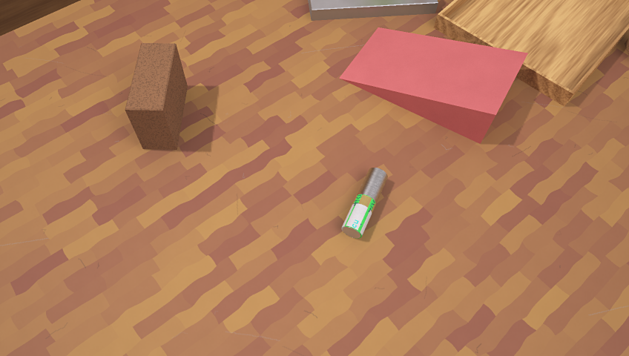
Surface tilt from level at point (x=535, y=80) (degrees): 90
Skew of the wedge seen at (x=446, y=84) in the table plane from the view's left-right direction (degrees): 31
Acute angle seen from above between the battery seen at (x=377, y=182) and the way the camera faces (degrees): 21
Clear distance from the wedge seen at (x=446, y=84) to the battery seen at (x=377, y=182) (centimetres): 6.7
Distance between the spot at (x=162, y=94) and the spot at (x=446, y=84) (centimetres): 20.4
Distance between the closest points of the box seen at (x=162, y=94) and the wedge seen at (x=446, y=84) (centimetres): 12.0
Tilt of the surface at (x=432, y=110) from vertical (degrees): 0
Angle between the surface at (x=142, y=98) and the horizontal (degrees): 0
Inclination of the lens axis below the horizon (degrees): 59
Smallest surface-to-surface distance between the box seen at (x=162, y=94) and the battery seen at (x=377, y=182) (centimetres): 13.3
